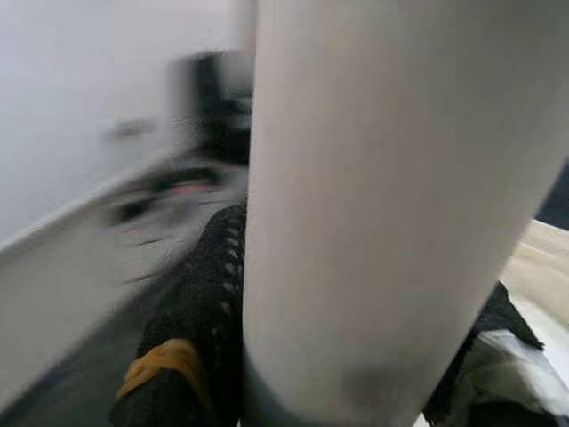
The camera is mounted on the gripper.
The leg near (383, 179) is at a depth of 5.8 centimetres.
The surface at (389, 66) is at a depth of 5.4 centimetres.
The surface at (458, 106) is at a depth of 5.5 centimetres.
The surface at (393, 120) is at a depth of 5.6 centimetres.
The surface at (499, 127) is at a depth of 5.6 centimetres.
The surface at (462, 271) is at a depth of 6.0 centimetres.
